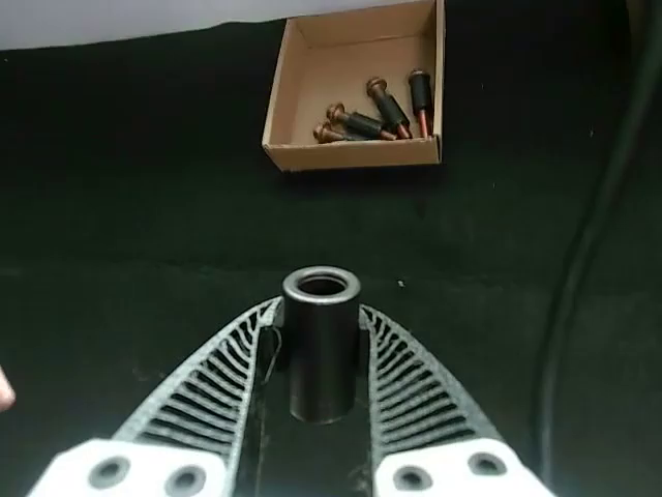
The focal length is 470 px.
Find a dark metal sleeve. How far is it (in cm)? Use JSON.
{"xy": [311, 321], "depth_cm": 11.7}
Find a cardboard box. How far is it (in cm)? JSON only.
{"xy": [332, 52], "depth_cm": 53.1}
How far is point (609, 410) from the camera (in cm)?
30.6
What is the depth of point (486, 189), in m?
0.40
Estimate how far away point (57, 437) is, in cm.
42.1
